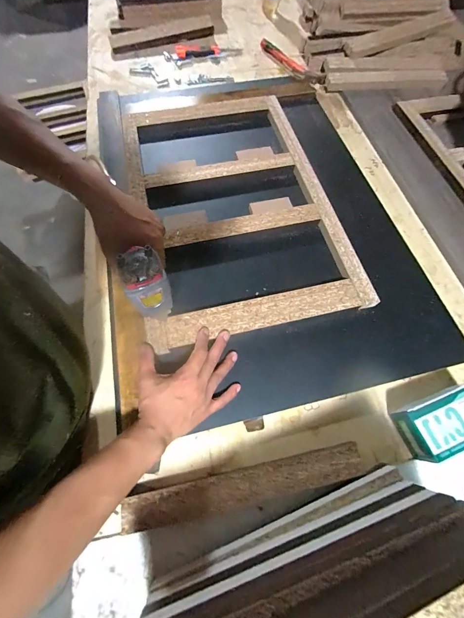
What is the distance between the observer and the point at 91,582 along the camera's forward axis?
0.348m

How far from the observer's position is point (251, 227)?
0.504 m

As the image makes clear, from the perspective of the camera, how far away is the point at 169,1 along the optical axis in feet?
2.689

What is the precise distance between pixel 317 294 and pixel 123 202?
317mm

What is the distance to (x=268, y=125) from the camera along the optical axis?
63.4cm

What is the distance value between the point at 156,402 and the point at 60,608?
1.180m

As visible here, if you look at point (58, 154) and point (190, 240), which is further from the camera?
point (190, 240)

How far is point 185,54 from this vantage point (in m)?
0.753

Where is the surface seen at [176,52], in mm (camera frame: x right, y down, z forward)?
(-161, -744, 756)

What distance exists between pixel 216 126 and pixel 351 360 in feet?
1.921

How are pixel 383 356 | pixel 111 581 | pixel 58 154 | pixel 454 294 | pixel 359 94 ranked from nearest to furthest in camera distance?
pixel 58 154
pixel 111 581
pixel 383 356
pixel 454 294
pixel 359 94

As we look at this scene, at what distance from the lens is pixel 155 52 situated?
762 mm

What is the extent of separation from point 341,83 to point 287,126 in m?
0.261

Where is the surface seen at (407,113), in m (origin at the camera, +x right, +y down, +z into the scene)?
(0.429, -0.483, 0.666)

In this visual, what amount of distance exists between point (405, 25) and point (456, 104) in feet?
1.053

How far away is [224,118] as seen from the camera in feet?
2.078

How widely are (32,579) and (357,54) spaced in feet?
3.773

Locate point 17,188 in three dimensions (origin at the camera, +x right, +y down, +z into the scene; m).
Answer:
(-1.266, -0.717, 1.573)

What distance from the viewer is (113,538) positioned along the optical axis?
36.5 cm

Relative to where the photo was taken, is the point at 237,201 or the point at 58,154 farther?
the point at 237,201

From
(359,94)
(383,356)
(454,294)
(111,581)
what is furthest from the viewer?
(359,94)

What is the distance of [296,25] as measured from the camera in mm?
860

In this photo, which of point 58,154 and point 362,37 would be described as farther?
point 362,37
